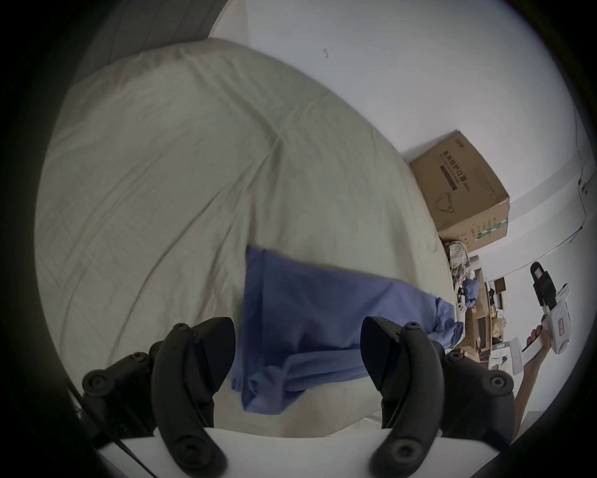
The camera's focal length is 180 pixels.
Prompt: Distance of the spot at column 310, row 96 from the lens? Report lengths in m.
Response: Roughly 0.512 m.

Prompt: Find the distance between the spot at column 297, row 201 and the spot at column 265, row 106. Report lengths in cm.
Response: Roughly 26.7 cm.

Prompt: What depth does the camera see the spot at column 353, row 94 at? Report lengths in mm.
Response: Roughly 781 mm.

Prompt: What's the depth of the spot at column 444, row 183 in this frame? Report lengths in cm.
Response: Roughly 78.5 cm.

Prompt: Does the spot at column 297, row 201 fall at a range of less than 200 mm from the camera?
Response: No.

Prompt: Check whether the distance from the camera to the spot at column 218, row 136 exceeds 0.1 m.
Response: Yes.

